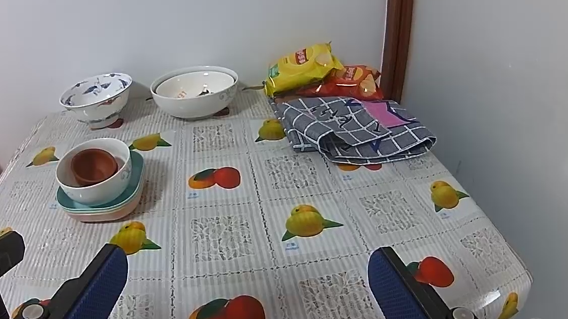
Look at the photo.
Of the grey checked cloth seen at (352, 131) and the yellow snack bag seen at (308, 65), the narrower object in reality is the yellow snack bag.
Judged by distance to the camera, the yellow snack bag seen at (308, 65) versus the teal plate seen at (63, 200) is farther.
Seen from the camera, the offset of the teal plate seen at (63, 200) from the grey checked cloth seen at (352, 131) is 46.4 centimeters to the left, 11.2 centimeters down and 14.3 centimeters back.
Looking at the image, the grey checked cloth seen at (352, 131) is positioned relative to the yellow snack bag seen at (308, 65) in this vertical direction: down.
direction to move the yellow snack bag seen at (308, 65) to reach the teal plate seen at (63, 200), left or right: left
